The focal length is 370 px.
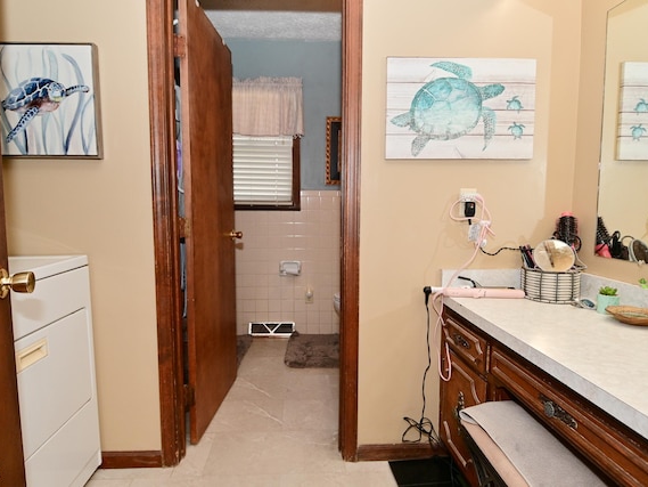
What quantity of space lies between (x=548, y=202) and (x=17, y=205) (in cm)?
235

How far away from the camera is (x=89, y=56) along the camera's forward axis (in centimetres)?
152

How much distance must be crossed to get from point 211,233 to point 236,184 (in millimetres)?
1504

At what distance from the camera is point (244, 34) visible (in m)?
3.18

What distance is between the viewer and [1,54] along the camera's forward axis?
4.89 ft

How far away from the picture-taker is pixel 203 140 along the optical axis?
191cm

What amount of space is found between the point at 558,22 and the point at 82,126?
2.09 m

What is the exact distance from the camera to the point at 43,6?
4.99 feet

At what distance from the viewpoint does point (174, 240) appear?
1675 millimetres

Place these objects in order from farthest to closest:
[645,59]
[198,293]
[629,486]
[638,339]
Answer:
[198,293] > [645,59] > [638,339] > [629,486]

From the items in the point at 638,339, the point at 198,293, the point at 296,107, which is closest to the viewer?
the point at 638,339

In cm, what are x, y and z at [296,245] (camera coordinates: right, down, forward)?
(-25, 2, 343)

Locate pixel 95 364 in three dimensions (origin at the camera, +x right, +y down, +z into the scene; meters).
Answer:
(-1.02, 0.54, 1.64)

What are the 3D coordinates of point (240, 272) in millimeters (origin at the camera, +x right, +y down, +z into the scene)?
(-768, 261, 3428)

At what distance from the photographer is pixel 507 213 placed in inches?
68.3

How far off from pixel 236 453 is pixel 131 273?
39.5 inches

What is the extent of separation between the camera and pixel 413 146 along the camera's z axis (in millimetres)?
1664

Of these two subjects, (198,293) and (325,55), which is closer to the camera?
(198,293)

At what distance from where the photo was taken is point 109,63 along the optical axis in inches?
61.5

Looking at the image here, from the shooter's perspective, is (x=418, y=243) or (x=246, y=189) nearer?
(x=418, y=243)

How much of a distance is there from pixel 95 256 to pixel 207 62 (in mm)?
1134

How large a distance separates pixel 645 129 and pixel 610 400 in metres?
1.15

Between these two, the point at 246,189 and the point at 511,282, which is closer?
the point at 511,282
